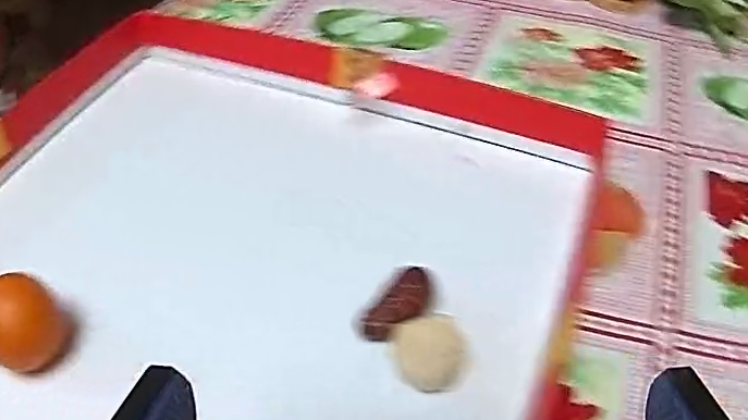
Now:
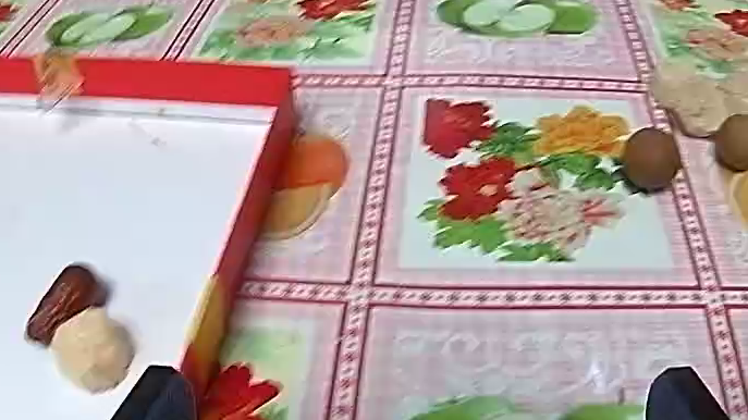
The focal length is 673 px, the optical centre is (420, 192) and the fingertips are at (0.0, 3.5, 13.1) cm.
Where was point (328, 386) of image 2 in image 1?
[641, 415]
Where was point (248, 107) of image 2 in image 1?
[562, 148]
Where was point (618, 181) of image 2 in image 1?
out of view
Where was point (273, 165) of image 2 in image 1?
[592, 209]
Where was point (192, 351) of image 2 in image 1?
[543, 370]
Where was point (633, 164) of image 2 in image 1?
out of view
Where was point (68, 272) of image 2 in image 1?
[408, 274]
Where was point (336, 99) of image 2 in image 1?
[625, 153]
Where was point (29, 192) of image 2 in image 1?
[329, 182]
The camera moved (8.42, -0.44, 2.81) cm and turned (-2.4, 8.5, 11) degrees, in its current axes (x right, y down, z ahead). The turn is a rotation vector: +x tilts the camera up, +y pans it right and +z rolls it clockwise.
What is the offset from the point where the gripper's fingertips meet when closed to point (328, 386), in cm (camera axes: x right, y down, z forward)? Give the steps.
Same point in image 1: (641, 415)
Lens distortion: too large to triangulate
Estimated depth ≈ 19.8 cm
Right of the camera ≈ -2.8 cm
Down from the camera ≈ 5.9 cm
From the fingertips = (right, down, depth) - fingertips = (-2.8, 5.9, 19.8) - (0.0, 3.5, 13.1) = (-2.8, 2.4, 6.7) cm
Between the fingers? no
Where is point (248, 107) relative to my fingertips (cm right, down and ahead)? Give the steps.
Same point in image 1: (562, 148)
Lens distortion: small
Corrected for the turn = (562, 148) rotated by (2.4, -8.5, -11) degrees = (448, 104)
Parallax in x = 448 - 248 = 200 px
Pixels from centre = 448 - 420 = 28 px
Depth = (focal length · move right - pixels from centre · move ahead) / parallax = (673 · 8.42 - 28 · 2.81) / 200 = (5666.66 - 78.68) / 200 = 5587.98 / 200 = 27.9 cm
Right of the camera ≈ -7.3 cm
Down from the camera ≈ -3.6 cm
From the fingertips = (right, down, depth) - fingertips = (-7.3, -3.6, 27.9) - (0.0, 3.5, 13.1) = (-7.3, -7.1, 14.8) cm
Between the fingers? no
